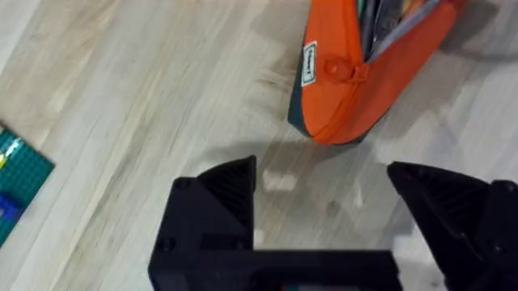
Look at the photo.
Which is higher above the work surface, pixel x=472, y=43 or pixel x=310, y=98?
pixel x=310, y=98
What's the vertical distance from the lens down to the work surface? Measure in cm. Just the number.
30.3
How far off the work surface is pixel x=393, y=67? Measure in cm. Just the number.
6.9
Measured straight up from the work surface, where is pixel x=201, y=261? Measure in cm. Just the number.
21.2
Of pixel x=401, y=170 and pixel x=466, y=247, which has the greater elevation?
pixel x=466, y=247
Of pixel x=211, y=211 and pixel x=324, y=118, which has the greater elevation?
pixel x=211, y=211
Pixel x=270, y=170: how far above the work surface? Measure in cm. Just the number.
0.0
